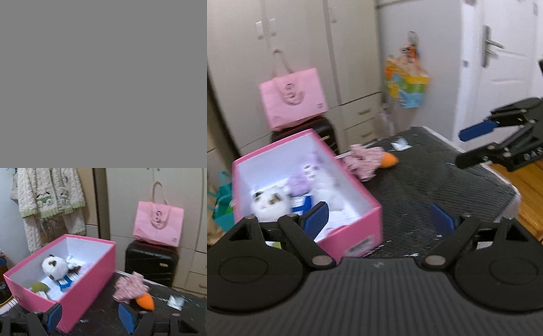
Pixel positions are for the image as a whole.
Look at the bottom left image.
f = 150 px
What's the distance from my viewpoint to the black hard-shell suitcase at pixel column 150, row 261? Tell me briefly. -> Estimated at 940 mm.
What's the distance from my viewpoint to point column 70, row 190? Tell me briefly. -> Estimated at 1166 mm.
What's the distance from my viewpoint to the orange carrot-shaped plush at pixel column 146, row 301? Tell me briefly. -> Estimated at 353 mm.
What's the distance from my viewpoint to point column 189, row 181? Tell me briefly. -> Estimated at 799 mm.
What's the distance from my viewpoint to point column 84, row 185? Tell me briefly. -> Estimated at 1265 mm.
